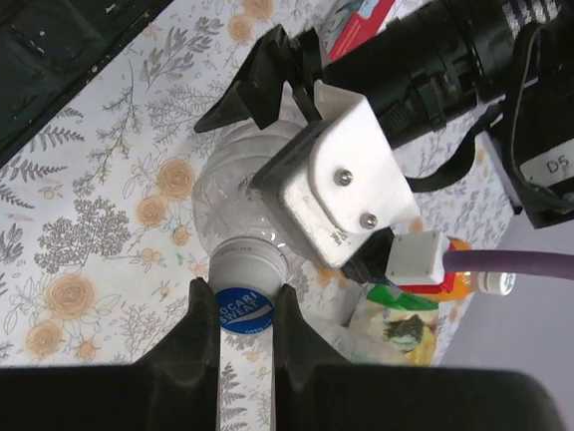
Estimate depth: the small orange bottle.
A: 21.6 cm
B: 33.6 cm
B

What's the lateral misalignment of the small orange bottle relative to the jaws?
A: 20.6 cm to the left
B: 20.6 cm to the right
B

